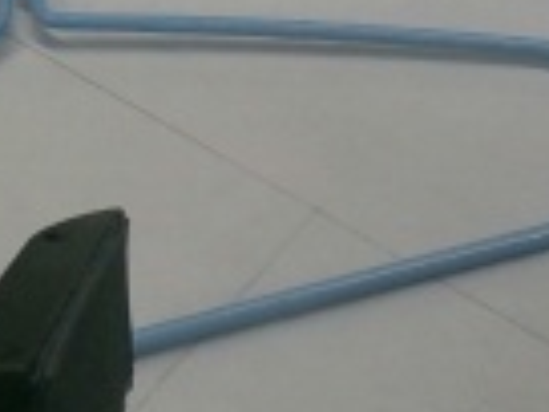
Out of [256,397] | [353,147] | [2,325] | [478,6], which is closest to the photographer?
[2,325]

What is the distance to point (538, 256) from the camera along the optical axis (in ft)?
0.59

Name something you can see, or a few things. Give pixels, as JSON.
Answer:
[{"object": "blue wire hanger", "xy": [333, 34]}]

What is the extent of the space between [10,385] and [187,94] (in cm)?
15.1

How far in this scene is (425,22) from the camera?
0.731ft

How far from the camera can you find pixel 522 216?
18.5 centimetres

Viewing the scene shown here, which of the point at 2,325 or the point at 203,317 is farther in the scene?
the point at 203,317

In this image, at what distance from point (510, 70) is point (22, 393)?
0.551ft

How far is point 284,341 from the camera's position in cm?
17.1

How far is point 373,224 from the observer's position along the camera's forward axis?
0.19m

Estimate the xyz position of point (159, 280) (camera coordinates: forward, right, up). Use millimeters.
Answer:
(182, -24, -16)

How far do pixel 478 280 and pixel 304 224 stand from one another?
3.8cm

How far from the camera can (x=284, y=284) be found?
7.05 inches

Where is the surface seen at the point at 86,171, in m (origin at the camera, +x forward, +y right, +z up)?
(0.201, -0.043, 0.008)

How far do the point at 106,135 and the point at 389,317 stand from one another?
0.08 meters

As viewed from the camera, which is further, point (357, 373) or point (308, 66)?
point (308, 66)

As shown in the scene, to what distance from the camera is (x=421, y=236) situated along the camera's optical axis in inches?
7.24

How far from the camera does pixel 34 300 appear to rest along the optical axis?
0.08 metres
